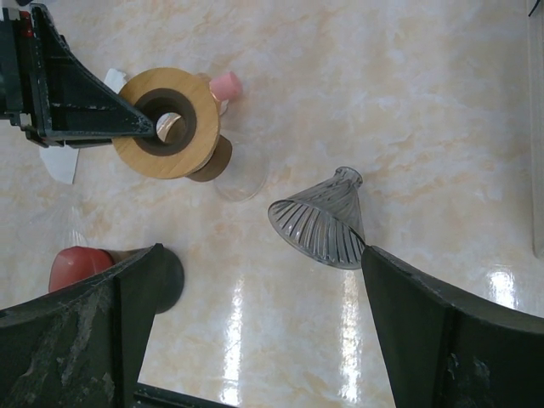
[request] With 26cm more along my pointing direction, would I still be short of the round wooden collar at (159, 91)? Format: JSON
[reply] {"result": false}
[request] Can you confirm the jaws are lined up with the round wooden collar at (159, 91) to within 5cm? Format: JSON
[reply] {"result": false}
